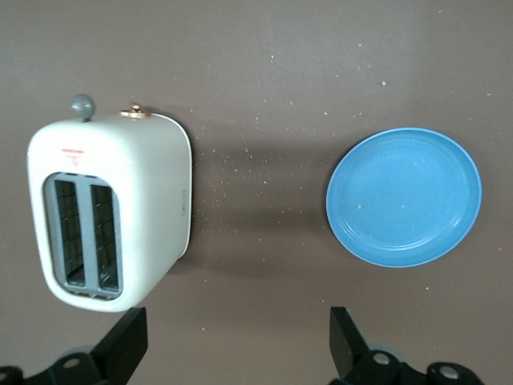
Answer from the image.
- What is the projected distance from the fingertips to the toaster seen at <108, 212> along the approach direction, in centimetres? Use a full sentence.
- In the gripper's forward direction, the gap from the tips to the toaster seen at <108, 212> measures 19.3 cm.
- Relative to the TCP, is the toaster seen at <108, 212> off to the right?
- No
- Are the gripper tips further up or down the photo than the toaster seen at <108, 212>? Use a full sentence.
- In the photo, the gripper tips appear further down.
